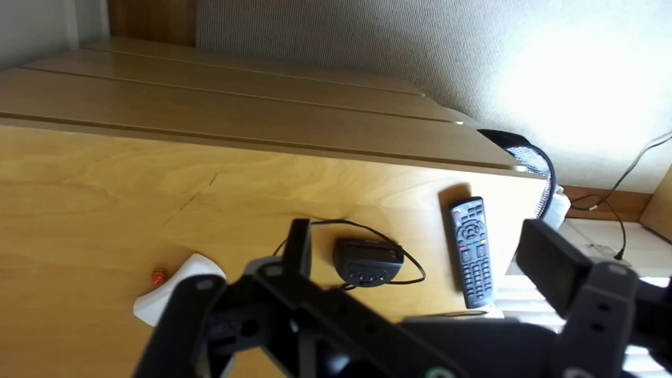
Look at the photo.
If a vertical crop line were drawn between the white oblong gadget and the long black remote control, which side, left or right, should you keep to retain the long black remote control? right
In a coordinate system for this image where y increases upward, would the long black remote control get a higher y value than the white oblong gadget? yes
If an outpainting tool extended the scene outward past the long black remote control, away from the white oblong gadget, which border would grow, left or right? right
